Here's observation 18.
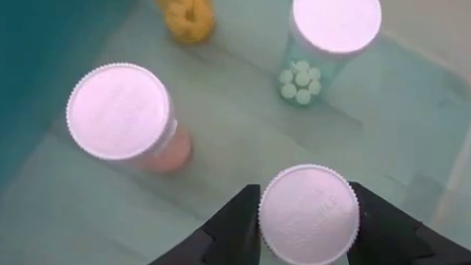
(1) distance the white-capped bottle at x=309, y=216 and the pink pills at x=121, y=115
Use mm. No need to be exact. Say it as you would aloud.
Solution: fifty-six millimetres
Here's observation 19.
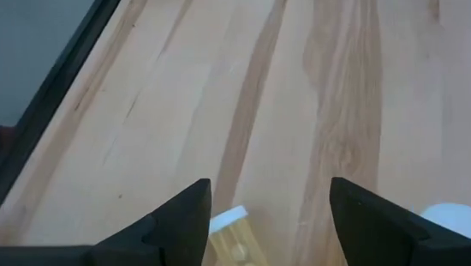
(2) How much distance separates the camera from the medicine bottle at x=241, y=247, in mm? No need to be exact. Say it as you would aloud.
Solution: one hundred fifty-nine millimetres
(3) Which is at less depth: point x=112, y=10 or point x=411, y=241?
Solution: point x=411, y=241
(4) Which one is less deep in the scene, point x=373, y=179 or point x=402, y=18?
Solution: point x=373, y=179
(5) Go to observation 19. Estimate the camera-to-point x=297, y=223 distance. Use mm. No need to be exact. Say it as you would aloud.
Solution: one hundred seventy-two millimetres
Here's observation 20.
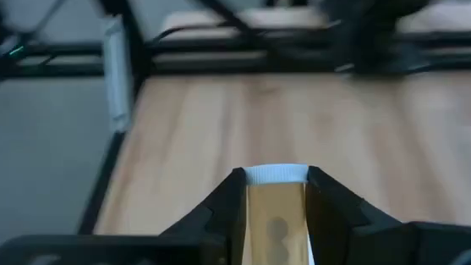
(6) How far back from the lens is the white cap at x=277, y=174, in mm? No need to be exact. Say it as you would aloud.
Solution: ninety-five millimetres
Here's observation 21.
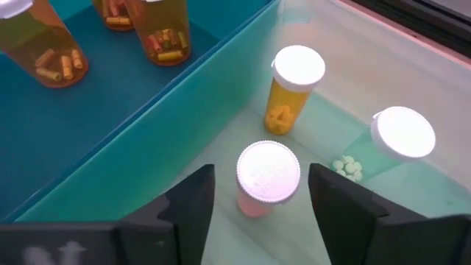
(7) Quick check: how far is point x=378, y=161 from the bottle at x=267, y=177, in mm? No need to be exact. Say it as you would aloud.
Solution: sixty-five millimetres
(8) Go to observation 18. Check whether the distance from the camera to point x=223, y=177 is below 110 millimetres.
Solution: no
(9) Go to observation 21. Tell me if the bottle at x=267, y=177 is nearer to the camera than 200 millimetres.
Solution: yes
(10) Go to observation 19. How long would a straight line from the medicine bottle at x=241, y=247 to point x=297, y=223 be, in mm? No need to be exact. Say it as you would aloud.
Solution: thirty-nine millimetres
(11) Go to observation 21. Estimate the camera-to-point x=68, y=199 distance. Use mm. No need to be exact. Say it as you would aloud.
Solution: ninety-six millimetres
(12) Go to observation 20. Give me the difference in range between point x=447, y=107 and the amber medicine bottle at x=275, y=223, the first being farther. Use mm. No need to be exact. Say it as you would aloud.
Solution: two hundred fifty-nine millimetres
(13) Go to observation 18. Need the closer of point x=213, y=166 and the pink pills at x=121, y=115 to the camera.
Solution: the pink pills at x=121, y=115
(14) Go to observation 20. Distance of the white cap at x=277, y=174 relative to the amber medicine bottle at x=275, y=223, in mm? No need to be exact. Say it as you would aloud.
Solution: sixteen millimetres
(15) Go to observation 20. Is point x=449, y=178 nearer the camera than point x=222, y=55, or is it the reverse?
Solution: point x=449, y=178
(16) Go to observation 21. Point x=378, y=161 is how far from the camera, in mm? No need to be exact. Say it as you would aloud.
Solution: one hundred twenty-two millimetres
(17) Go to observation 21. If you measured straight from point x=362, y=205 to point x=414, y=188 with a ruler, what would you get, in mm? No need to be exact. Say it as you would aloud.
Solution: one hundred thirty-four millimetres
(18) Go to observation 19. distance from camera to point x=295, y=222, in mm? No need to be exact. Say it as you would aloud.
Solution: one hundred seventy-two millimetres
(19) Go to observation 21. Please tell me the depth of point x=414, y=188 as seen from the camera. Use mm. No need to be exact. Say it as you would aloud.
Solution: one hundred sixty-five millimetres
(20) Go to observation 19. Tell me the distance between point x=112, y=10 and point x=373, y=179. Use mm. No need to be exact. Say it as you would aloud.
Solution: two hundred forty-nine millimetres
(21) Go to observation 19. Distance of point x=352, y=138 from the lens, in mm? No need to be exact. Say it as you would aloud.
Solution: one hundred ninety-six millimetres
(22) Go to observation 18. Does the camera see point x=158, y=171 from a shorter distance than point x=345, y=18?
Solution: no
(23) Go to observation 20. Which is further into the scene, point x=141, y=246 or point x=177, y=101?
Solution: point x=177, y=101
